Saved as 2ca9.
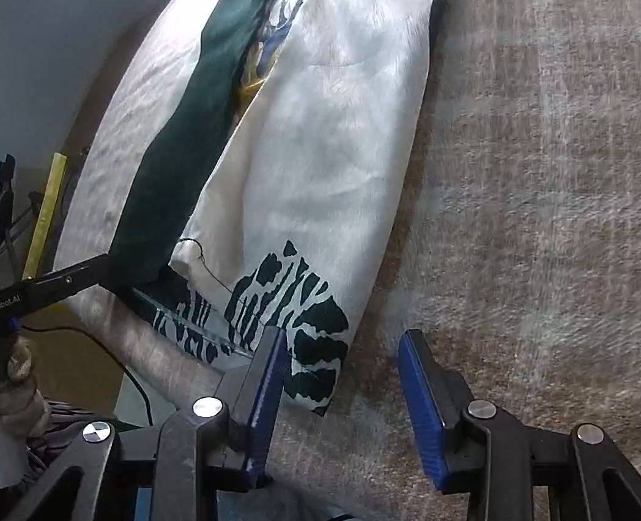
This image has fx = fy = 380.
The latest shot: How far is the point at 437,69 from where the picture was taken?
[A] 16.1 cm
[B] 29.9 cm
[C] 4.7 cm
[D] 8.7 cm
A
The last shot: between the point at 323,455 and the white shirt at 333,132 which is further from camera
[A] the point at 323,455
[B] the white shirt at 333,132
B
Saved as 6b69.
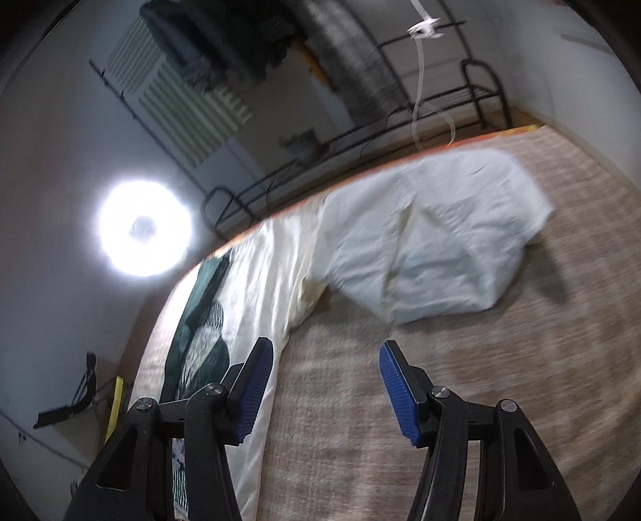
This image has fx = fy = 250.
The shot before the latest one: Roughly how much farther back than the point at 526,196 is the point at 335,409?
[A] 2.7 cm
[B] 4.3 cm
A
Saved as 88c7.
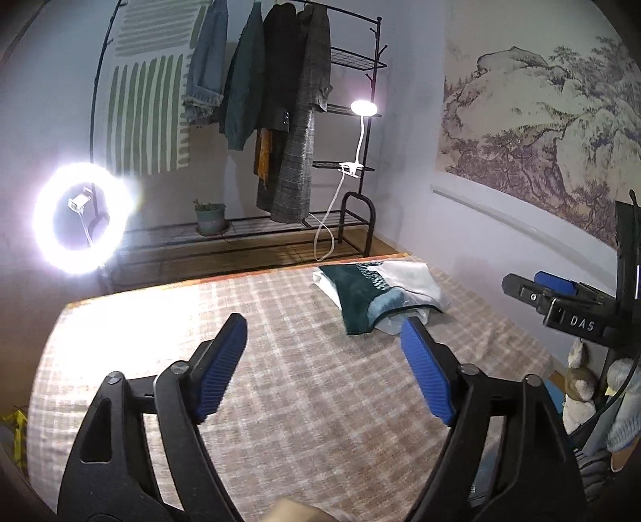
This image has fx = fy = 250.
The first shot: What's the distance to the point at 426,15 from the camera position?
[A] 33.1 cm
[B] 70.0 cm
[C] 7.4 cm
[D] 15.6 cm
D
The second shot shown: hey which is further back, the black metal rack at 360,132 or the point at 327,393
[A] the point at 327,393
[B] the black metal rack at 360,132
B
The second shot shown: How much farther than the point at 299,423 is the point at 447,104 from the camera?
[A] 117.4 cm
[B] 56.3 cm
B
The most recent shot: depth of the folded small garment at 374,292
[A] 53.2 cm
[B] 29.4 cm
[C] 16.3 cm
A
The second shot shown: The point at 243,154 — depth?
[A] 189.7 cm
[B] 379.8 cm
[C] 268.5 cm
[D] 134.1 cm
D
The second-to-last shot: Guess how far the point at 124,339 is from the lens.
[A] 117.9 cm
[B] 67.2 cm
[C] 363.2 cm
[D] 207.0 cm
D
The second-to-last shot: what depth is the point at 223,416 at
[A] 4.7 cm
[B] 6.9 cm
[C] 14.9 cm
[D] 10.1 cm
B
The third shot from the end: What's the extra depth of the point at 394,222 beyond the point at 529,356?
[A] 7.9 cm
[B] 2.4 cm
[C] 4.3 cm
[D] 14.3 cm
C
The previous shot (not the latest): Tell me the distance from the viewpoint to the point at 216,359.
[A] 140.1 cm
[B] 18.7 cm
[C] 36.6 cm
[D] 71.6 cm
C
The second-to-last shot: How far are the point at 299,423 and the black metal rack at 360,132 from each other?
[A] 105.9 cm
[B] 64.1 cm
A
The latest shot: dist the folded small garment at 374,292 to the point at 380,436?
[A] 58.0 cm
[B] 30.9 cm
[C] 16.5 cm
B
